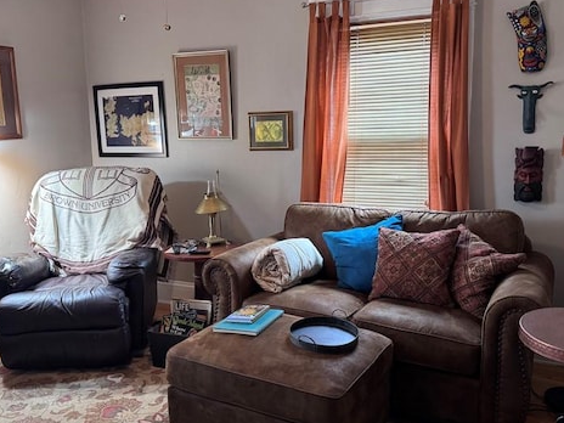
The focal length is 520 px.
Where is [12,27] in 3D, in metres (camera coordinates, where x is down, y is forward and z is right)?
(-1.33, 3.78, -1.95)

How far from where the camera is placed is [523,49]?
2917 millimetres

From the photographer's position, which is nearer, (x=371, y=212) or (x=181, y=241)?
(x=371, y=212)

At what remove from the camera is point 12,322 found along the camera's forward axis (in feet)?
9.68

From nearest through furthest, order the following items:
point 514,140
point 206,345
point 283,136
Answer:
1. point 206,345
2. point 514,140
3. point 283,136

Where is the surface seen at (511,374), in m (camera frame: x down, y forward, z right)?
(0.69, 2.19, 0.97)

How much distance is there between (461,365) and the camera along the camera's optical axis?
228 cm

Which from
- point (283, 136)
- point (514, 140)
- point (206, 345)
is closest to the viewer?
point (206, 345)

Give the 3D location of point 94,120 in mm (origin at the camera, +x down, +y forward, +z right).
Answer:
(-771, 4435, -1601)

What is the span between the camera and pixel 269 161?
150 inches

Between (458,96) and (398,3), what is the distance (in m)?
0.71

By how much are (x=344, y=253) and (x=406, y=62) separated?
1.29 metres

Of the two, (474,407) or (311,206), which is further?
(311,206)

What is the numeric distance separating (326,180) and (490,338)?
1628 millimetres

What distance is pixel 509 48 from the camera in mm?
2994

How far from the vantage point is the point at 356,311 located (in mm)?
2627

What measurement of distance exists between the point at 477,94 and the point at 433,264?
115cm

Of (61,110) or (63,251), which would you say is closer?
(63,251)

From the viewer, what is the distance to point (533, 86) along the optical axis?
2949 mm

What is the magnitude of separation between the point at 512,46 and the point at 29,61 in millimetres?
3351

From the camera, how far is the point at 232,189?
13.0 ft

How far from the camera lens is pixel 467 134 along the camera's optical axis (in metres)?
3.09

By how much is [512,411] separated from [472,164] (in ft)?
4.94
